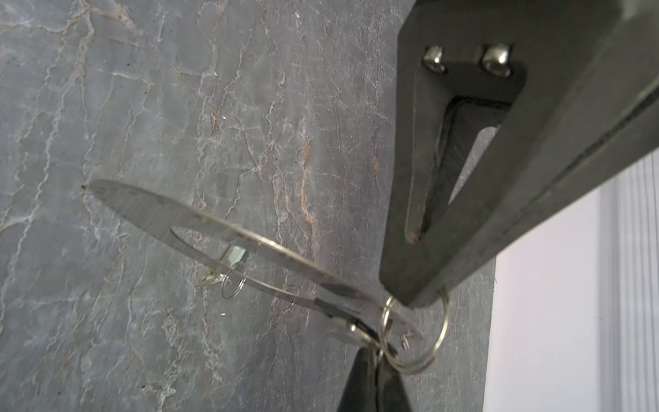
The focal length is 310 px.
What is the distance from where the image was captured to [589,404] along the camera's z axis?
43.4cm

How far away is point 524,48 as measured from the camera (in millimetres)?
58

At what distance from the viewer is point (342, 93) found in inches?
13.68

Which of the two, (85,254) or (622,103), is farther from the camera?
(85,254)

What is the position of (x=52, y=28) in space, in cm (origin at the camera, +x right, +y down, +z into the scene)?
(-16.8, -10.3, 21.0)

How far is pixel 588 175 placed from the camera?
6.5 cm

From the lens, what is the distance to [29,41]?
0.672ft

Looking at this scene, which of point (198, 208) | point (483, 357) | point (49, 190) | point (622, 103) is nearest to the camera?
point (622, 103)

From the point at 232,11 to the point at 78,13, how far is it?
106 mm

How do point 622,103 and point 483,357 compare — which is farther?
point 483,357

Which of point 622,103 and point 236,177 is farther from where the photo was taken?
point 236,177

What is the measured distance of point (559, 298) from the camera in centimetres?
49.8

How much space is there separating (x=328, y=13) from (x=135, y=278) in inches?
11.82

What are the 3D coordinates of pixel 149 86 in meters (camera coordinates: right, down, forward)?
(-0.128, -0.082, 0.239)

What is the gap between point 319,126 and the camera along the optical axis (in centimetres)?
32.7

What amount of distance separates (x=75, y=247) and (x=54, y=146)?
0.192 feet

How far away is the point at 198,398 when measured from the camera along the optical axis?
0.834ft

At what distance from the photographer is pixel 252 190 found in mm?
282

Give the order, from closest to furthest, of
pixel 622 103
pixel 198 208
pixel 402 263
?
pixel 622 103 → pixel 402 263 → pixel 198 208

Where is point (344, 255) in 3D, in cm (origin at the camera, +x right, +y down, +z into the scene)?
(1.9, 5.0, 34.1)

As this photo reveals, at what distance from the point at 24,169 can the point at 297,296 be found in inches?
7.81

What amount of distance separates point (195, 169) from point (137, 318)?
103mm

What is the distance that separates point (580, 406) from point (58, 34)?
2.357 feet
